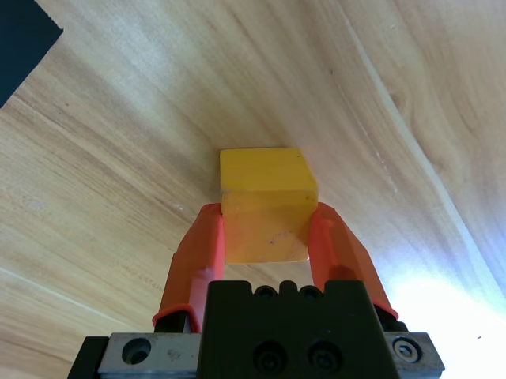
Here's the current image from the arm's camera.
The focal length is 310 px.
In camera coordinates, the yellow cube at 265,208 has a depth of 13 cm.
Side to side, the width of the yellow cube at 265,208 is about 4 cm.
